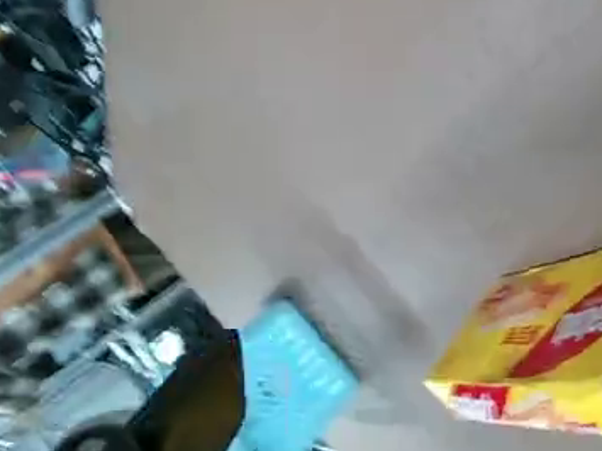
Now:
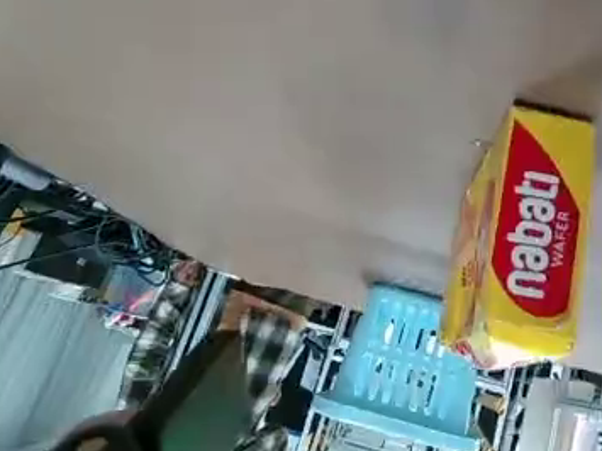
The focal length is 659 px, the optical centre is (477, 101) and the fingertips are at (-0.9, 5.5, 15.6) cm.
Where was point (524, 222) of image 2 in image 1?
out of view
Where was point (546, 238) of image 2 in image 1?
out of view
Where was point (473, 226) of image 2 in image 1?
[552, 300]
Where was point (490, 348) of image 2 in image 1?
[573, 407]
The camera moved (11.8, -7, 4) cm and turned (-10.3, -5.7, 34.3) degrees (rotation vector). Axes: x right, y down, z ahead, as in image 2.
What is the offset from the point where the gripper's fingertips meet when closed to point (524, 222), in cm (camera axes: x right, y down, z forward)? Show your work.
Same point in image 1: out of view, so can't triangulate
Depth ≈ 24.9 cm
Right of the camera = (x - centre x) * depth / focal length = (524 - 477) * 24.9 / 659 = 1.8 cm
Down from the camera = (y - centre y) * depth / focal length = (222 - 101) * 24.9 / 659 = 4.6 cm
Offset = (right, down, depth) - fingertips = (1.8, 4.6, 24.9) - (-0.9, 5.5, 15.6) = (2.7, -0.9, 9.3) cm
Between the fingers? no
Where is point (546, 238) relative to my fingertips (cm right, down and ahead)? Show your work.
Same point in image 1: out of view, so can't triangulate
Depth ≈ 24.6 cm
Right of the camera = (x - centre x) * depth / focal length = (546 - 477) * 24.6 / 659 = 2.6 cm
Down from the camera = (y - centre y) * depth / focal length = (238 - 101) * 24.6 / 659 = 5.1 cm
Offset = (right, down, depth) - fingertips = (2.6, 5.1, 24.6) - (-0.9, 5.5, 15.6) = (3.5, -0.4, 9.0) cm
Between the fingers? no
